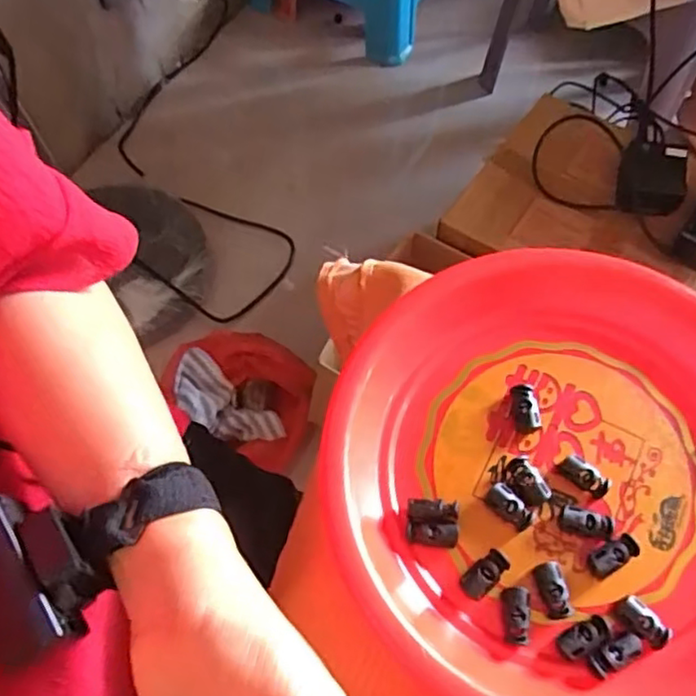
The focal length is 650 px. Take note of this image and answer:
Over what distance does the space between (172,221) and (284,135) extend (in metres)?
0.314

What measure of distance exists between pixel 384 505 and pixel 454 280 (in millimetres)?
138

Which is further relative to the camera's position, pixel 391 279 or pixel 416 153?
pixel 416 153

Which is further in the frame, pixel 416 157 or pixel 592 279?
pixel 416 157

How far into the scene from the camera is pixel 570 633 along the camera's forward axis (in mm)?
312

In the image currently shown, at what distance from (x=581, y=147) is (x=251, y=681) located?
814 millimetres

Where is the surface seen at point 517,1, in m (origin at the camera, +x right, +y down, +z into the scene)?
(0.301, -0.611, 1.155)

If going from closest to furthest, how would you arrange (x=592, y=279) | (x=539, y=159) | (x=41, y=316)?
(x=41, y=316)
(x=592, y=279)
(x=539, y=159)

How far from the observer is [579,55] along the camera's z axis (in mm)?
1255

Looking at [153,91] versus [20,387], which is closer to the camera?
[20,387]

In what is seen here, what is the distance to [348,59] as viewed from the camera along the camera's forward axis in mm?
1264

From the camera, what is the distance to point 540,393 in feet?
1.229

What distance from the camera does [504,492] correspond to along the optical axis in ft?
1.112

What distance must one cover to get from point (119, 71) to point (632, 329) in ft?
3.440

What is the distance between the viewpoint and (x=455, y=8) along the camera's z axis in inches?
53.17

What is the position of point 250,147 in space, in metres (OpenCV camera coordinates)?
(-0.182, -0.375, 1.234)

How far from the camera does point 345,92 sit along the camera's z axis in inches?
48.43

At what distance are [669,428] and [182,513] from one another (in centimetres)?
27.0

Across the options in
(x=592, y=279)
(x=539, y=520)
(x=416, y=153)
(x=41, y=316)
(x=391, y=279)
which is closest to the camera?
(x=41, y=316)

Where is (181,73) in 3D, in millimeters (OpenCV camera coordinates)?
(-304, -501, 1210)

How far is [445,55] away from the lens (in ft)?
4.038

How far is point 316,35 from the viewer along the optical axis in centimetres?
127.5

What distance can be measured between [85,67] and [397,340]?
37.69 inches
